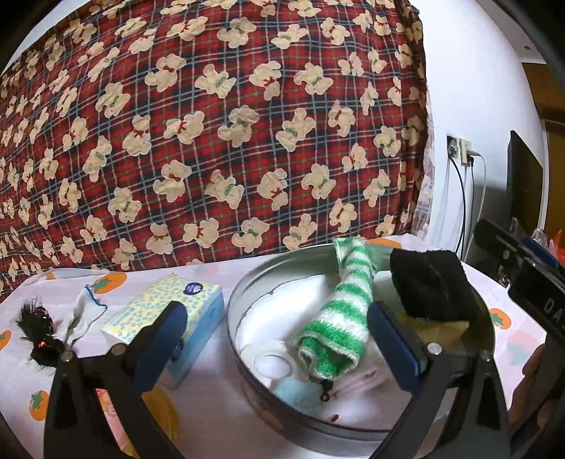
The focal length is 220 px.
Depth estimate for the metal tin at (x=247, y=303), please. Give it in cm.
about 24.5cm
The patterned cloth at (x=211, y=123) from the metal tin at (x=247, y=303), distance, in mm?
about 290mm
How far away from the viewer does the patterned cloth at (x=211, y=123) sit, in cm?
about 31.5cm
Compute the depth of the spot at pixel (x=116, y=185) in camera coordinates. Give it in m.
about 0.309m
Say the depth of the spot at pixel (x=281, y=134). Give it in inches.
about 14.0in
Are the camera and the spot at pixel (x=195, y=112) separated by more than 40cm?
no
